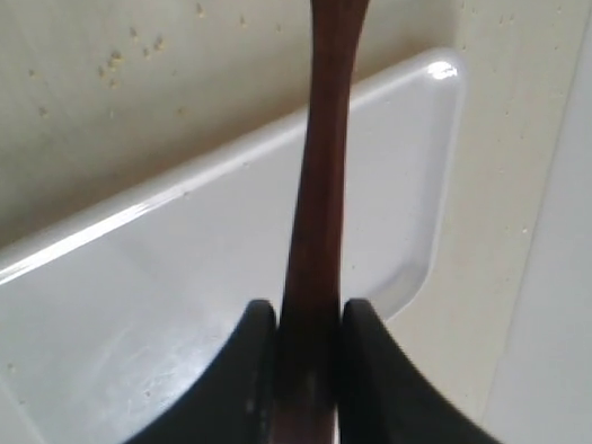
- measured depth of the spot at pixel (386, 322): 406 mm.
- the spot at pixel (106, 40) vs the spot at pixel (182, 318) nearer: The spot at pixel (106, 40).
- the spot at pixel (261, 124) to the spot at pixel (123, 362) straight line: 119 mm.
